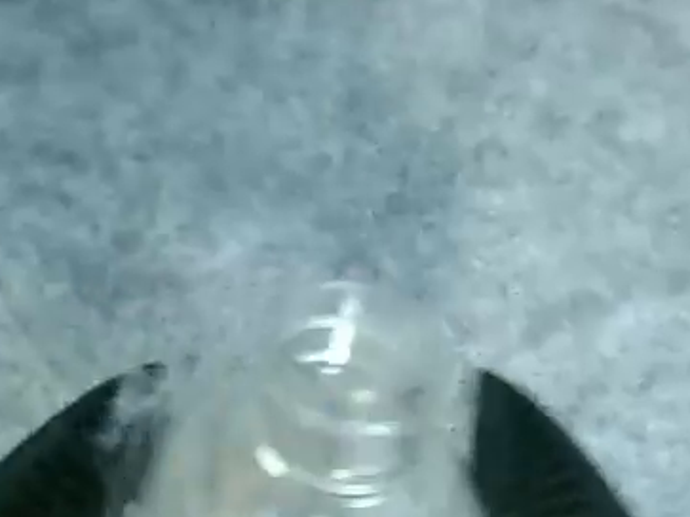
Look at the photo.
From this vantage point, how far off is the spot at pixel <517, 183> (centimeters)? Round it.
13 centimeters

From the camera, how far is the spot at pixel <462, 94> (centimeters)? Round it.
12 centimeters

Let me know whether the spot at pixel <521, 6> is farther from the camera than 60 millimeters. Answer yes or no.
yes

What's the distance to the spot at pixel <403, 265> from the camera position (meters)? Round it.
0.13 meters

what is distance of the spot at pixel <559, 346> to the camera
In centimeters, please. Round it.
14 centimeters

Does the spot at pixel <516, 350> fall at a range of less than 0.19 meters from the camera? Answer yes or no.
yes

